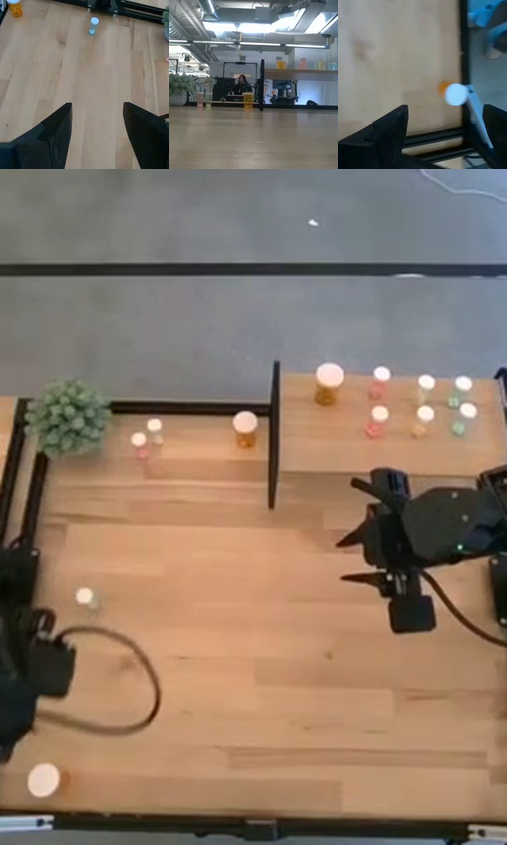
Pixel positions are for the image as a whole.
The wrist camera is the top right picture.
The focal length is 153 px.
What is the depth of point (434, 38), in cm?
34.1
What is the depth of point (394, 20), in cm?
31.2
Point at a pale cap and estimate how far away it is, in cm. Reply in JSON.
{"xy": [453, 93], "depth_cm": 30.2}
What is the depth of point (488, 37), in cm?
124.9
